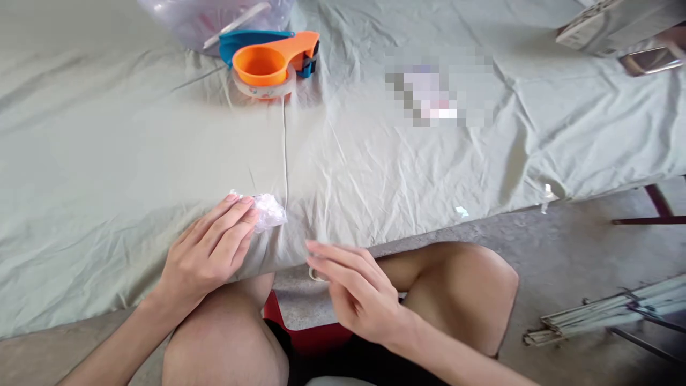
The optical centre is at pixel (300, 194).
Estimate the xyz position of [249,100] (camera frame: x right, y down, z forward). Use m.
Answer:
(-0.089, -0.215, 0.292)

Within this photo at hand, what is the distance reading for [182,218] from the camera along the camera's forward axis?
0.792ft

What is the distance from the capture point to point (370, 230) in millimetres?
267

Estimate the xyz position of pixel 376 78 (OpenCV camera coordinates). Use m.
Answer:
(0.151, -0.303, 0.335)

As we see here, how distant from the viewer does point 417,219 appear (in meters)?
0.281

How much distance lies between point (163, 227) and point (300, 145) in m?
0.261

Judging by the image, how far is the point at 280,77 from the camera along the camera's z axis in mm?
258

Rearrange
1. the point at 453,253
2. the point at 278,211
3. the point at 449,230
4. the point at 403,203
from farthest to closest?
1. the point at 449,230
2. the point at 453,253
3. the point at 403,203
4. the point at 278,211

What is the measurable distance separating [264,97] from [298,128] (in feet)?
0.264

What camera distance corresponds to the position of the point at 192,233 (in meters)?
0.169

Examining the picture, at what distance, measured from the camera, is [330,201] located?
10.60 inches

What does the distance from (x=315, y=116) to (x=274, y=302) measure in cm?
75.2

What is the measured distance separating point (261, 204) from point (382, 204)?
0.654 feet

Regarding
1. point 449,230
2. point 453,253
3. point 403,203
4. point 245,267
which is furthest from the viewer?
point 449,230

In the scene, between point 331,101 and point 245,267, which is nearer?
point 245,267

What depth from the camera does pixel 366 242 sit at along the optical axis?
261mm

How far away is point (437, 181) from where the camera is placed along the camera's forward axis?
299 mm

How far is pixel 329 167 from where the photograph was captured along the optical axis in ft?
0.923

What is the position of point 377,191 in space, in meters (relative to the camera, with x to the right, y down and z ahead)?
(0.129, -0.006, 0.283)

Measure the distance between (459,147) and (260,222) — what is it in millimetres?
403

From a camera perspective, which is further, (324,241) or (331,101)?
(331,101)

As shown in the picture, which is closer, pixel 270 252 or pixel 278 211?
pixel 278 211

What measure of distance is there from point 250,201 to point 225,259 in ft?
0.272
